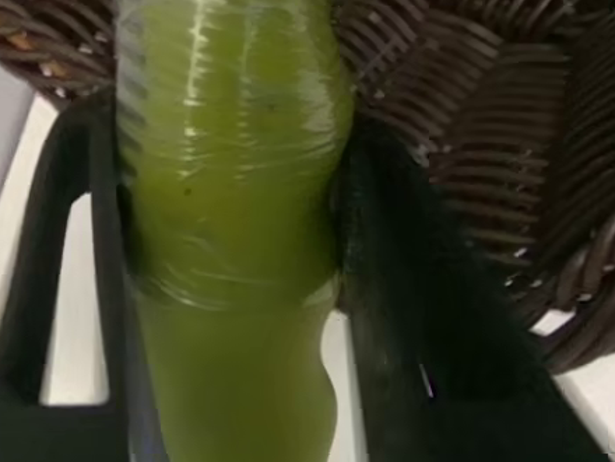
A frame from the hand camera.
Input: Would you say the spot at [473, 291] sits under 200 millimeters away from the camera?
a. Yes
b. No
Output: a
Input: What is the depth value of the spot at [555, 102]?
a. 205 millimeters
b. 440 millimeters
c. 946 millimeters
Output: a
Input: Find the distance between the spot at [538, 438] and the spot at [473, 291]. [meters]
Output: 0.019 meters.
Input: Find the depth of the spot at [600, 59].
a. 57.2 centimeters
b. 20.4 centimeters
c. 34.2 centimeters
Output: b
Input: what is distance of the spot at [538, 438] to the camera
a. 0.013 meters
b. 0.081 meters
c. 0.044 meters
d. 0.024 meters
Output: b
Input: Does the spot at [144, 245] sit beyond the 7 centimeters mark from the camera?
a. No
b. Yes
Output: b
